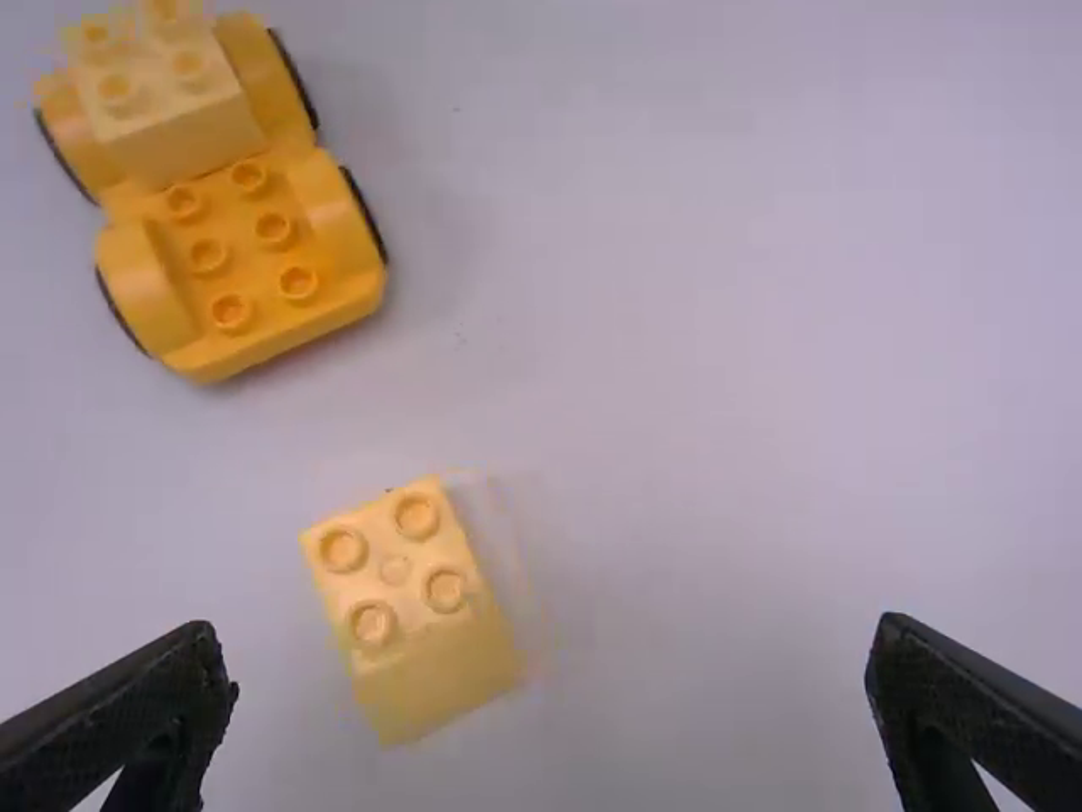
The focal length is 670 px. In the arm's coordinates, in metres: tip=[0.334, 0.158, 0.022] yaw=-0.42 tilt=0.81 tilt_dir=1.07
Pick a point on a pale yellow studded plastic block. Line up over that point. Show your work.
Pale yellow studded plastic block: at (171, 127)
Spot straight below the gripper: (527, 658)
Offset right in the picture ≈ -0.081 m
Offset up in the picture ≈ 0.110 m
Picture right, in the arm's axes = (cos(yaw), sin(yaw)) = (cos(-0.42), sin(-0.42)) = (0.913, -0.408)
Picture up, in the arm's axes = (-sin(yaw), cos(yaw)) = (0.408, 0.913)
Move = offset right * picture right + offset up * picture up = -0.081 * (0.913, -0.408) + 0.110 * (0.408, 0.913) = (-0.029, 0.133) m
Goal = tip + move = (0.334, 0.158) + (-0.029, 0.133) = (0.305, 0.291) m
Length of the move = sqrt((-0.029)^2 + 0.133^2) = 0.136 m
Lined up already (within 0.02 m)? 0.136 >= 0.02, so no
